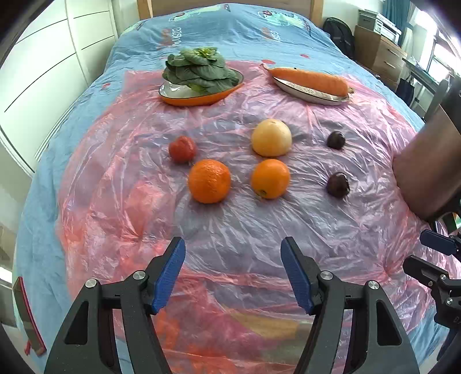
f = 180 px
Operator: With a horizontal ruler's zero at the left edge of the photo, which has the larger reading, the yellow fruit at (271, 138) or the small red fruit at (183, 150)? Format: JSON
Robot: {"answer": "the yellow fruit"}
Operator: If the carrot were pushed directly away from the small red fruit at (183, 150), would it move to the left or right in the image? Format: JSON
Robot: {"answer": "right"}
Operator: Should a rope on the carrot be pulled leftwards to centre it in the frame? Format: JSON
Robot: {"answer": "yes"}
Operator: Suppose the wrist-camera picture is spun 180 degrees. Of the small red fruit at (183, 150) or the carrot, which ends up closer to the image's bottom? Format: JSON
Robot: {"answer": "the carrot"}
